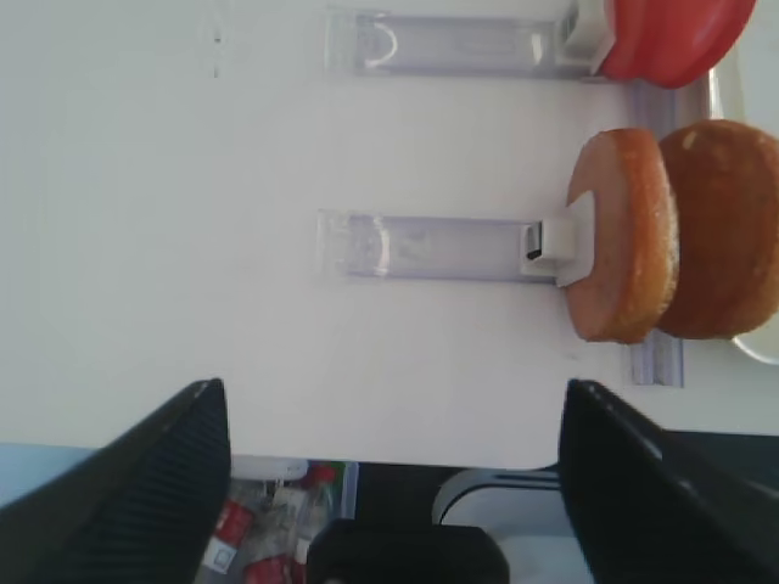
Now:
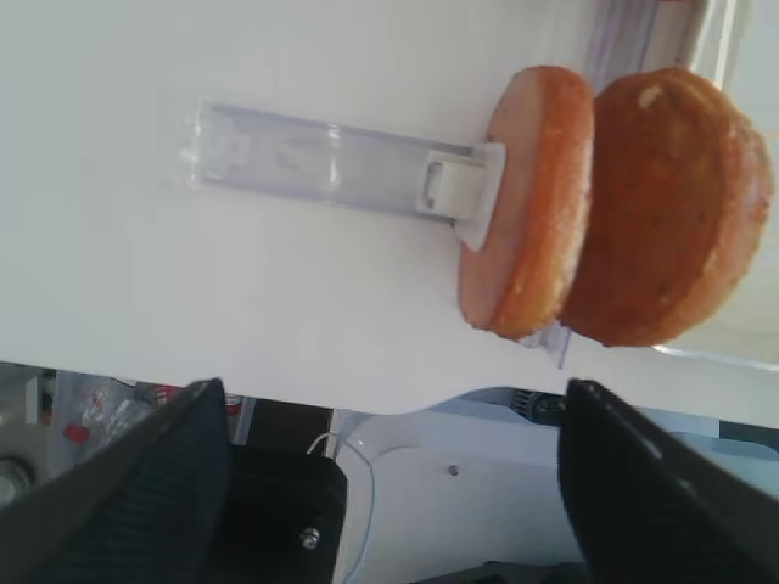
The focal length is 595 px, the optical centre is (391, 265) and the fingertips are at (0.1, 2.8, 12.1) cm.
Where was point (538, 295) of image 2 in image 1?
[656, 272]
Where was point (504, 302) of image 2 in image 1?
[629, 286]
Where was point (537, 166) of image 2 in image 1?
[626, 178]
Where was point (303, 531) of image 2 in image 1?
out of view
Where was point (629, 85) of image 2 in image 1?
[672, 139]
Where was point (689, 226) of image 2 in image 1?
[755, 209]
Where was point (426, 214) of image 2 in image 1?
[529, 279]
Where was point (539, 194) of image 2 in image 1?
[635, 194]
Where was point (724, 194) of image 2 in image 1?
[773, 176]
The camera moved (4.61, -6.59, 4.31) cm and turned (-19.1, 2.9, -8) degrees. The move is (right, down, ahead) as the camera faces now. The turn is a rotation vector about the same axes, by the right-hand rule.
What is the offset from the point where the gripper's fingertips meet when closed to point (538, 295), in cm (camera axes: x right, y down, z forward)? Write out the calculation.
Same point in image 1: (656, 272)
Lens distortion: small
With the camera's turn undone = (656, 272) rotated by (19.1, -2.9, 8) degrees = (641, 106)
Shift in y = 106 - 295 = -189 px
Pixels from centre = 106 - 265 = -159 px
Depth = (focal length * move down - pixels from centre * move ahead) / shift = (595 * (-6.59) - (-159) * 4.31) / (-189) = (-3921.05 - (-685.29)) / (-189) = -3235.76 / (-189) = 17.1 cm
Right of the camera = (x - centre x) * depth / focal length = (538 - 391) * 17.1 / 595 = 4.2 cm
Down from the camera = (y - centre y) * depth / focal length = (295 - 265) * 17.1 / 595 = 0.9 cm
From the fingertips = (right, down, depth) - fingertips = (4.2, 0.9, 17.1) - (0.1, 2.8, 12.1) = (4.1, -1.9, 5.0) cm
If I closed now, would that point be between the fingertips? no
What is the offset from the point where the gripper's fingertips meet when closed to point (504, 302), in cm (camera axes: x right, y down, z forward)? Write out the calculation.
Same point in image 1: (629, 286)
Lens distortion: small
With the camera's turn undone = (629, 286) rotated by (19.1, -2.9, 8) degrees = (611, 117)
Shift in y = 117 - 302 = -185 px
Pixels from centre = 117 - 265 = -148 px
Depth = (focal length * move down - pixels from centre * move ahead) / shift = (595 * (-6.59) - (-148) * 4.31) / (-185) = (-3921.05 - (-637.88)) / (-185) = -3283.17 / (-185) = 17.7 cm
Right of the camera = (x - centre x) * depth / focal length = (504 - 391) * 17.7 / 595 = 3.4 cm
Down from the camera = (y - centre y) * depth / focal length = (302 - 265) * 17.7 / 595 = 1.1 cm
From the fingertips = (right, down, depth) - fingertips = (3.4, 1.1, 17.7) - (0.1, 2.8, 12.1) = (3.3, -1.7, 5.6) cm
If I closed now, would that point be between the fingertips? no
